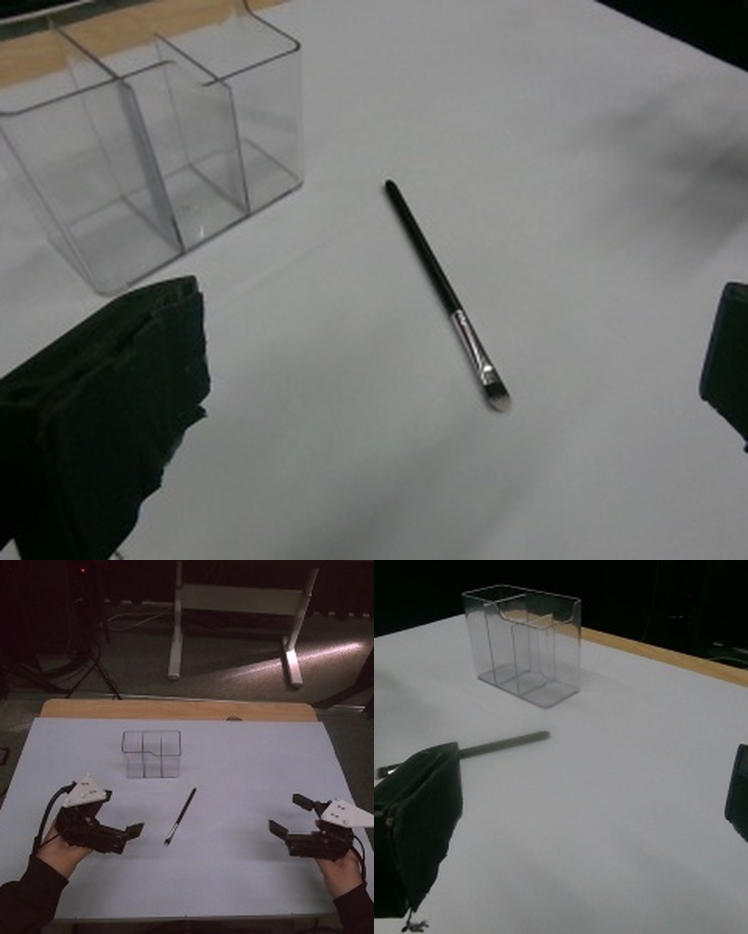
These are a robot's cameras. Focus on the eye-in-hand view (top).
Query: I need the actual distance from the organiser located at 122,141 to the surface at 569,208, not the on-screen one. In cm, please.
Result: 25.0cm
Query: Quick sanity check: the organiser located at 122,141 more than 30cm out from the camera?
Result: nope
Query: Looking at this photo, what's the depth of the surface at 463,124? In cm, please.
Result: It's 36.2cm away.
